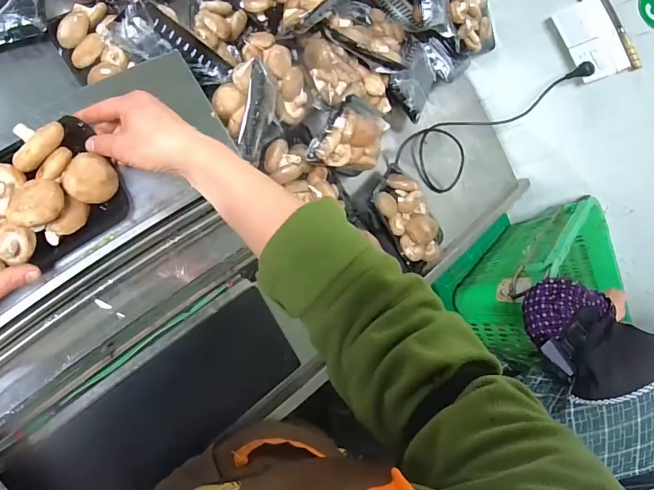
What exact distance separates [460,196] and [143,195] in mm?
734

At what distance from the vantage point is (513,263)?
95.7 cm

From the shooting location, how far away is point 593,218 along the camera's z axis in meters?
0.985

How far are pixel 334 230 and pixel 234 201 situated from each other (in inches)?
3.62

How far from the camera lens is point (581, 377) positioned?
59.2 centimetres

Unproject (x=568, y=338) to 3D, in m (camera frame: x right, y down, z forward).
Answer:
(0.387, 0.140, 0.621)

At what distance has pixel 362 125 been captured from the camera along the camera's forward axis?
0.686 m

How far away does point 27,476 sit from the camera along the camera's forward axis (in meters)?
0.351

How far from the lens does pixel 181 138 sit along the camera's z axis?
371 millimetres

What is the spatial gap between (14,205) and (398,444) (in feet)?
1.186

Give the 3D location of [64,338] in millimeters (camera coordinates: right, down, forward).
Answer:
(-252, 85, 366)

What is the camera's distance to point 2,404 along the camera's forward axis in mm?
312

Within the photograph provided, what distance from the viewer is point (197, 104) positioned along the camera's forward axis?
485mm

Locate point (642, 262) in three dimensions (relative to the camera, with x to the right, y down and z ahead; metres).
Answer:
(0.883, 0.026, 1.008)

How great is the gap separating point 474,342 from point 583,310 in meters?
0.418

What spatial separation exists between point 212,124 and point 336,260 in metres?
0.259

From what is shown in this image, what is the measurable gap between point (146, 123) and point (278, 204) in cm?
14.3

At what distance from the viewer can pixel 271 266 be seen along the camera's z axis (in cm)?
36.5
